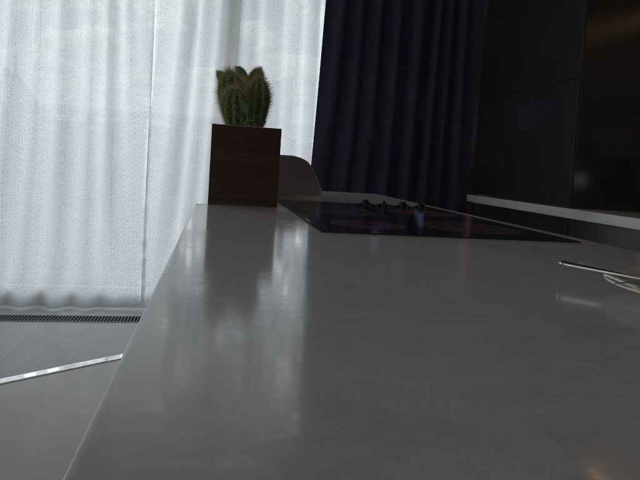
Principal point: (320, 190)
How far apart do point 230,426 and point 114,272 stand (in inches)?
119

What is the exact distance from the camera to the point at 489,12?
3.21 meters

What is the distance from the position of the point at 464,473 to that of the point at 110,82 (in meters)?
3.06

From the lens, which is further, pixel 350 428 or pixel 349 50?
pixel 349 50

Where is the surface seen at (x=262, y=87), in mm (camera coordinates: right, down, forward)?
(-159, -289, 1539)

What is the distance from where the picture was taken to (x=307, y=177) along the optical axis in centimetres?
201

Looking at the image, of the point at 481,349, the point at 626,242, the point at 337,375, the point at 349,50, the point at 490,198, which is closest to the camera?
the point at 337,375

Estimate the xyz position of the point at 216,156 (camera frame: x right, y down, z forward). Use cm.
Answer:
(-26, -9, 140)

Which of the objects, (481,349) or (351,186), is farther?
(351,186)

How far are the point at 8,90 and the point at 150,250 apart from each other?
111cm

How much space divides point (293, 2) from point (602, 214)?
2001mm

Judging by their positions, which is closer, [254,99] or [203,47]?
[254,99]

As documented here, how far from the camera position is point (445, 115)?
10.8ft

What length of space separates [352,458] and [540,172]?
261 cm

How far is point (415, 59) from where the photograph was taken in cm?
321

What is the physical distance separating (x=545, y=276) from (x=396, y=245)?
25 centimetres

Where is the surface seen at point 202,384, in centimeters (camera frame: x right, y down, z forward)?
(-6, 10, 28)

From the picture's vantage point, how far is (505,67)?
2984mm

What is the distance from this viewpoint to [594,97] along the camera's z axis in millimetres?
2377

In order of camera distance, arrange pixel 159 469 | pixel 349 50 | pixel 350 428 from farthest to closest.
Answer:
1. pixel 349 50
2. pixel 350 428
3. pixel 159 469

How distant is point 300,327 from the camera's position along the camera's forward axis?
394 millimetres

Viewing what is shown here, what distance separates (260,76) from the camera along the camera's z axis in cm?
157

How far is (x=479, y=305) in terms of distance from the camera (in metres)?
0.49
